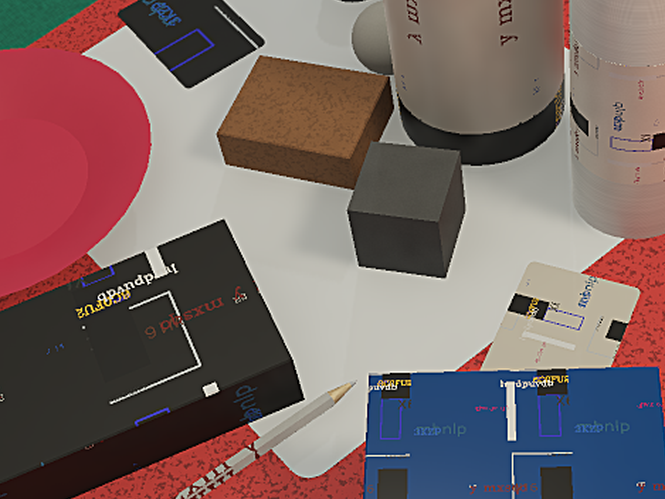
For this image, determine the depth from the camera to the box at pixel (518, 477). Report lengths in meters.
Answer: 0.529 m
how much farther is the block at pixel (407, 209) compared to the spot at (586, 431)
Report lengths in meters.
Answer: 0.112 m
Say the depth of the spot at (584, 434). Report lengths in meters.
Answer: 0.536 m
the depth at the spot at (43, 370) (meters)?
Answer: 0.632 m
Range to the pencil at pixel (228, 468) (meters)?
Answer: 0.618 m
